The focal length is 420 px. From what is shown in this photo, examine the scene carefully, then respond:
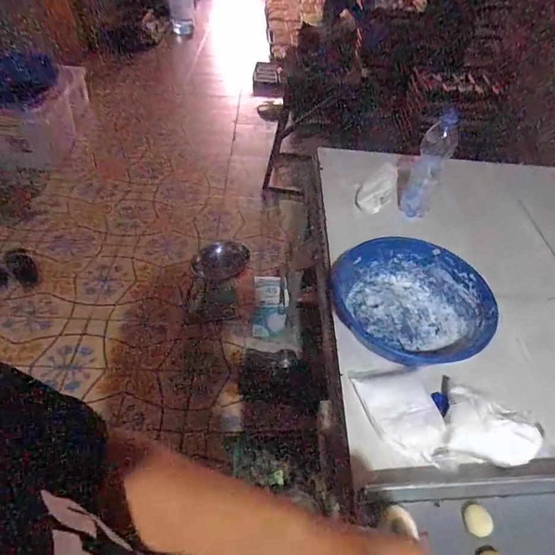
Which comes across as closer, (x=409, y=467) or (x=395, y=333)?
(x=409, y=467)

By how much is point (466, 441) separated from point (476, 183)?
1.792 ft

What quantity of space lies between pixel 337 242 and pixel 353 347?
0.416 meters

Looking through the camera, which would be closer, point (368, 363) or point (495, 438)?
point (495, 438)

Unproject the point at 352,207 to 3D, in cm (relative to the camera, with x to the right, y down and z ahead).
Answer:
(18.0, -16.9, 101.2)

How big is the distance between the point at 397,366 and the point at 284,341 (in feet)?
2.758

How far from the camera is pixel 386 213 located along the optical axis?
3.193ft

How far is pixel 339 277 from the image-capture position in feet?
2.657

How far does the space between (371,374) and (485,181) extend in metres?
0.505

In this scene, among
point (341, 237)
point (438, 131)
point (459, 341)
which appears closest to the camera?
point (459, 341)

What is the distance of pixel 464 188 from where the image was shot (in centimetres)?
89.1

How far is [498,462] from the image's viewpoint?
1.842 feet

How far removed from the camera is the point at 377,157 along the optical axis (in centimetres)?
108.1

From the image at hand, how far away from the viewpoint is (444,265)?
76.9cm

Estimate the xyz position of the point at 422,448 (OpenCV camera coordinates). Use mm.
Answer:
(197, 233, 571)

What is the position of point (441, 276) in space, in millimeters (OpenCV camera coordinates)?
(303, -3, 775)

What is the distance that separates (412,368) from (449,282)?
20.6cm

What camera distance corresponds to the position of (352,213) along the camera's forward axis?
101.8cm

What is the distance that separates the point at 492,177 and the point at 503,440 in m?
0.545

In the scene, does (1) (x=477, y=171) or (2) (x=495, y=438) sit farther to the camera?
(1) (x=477, y=171)

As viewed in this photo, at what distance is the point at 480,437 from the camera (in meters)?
0.569

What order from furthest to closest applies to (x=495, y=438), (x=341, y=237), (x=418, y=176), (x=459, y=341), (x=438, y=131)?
(x=341, y=237) > (x=418, y=176) > (x=438, y=131) > (x=459, y=341) > (x=495, y=438)

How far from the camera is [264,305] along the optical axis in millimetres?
1514
